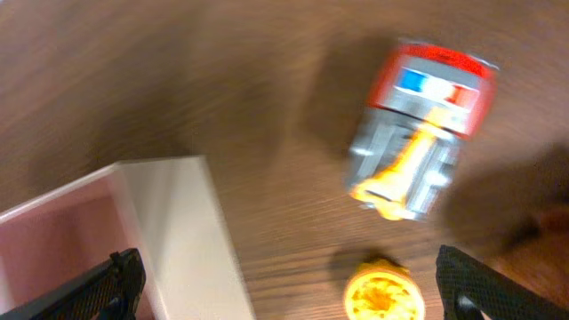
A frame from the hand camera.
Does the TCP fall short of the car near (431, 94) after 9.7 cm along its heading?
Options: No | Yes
No
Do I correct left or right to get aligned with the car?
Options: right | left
right
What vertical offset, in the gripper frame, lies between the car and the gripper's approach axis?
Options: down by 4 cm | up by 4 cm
up by 4 cm
